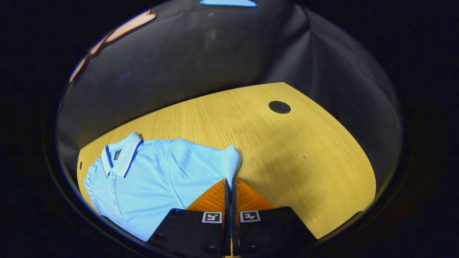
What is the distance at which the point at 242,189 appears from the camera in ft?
0.369

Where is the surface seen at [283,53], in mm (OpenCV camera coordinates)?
(201, -332, 295)

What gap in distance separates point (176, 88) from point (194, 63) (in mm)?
92

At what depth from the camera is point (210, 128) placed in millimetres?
227

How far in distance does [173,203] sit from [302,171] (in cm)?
21.1

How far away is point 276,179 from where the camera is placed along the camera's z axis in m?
0.149

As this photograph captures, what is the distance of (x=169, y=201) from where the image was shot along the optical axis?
12.6 cm

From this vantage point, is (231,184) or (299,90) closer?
(231,184)

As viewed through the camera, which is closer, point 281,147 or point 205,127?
point 281,147

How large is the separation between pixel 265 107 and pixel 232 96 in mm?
100

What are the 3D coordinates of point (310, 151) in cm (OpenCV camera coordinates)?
(15.0, 4.2, 17.2)

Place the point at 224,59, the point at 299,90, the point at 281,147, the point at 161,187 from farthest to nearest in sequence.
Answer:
the point at 299,90 → the point at 224,59 → the point at 281,147 → the point at 161,187

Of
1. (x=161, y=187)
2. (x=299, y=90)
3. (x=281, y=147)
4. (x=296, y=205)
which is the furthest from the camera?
(x=299, y=90)

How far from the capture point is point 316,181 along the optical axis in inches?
5.19

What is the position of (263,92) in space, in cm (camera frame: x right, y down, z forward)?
(10.0, -13.1, 31.2)

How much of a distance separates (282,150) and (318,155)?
0.081 metres

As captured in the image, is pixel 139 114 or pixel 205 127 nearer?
pixel 205 127

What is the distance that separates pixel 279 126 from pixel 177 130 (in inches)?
8.49

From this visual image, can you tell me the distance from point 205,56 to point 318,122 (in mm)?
342

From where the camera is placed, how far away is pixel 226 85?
328 mm

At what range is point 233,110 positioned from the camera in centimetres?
25.9

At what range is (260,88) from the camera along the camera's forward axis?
0.335 metres

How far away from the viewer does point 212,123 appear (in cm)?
23.6
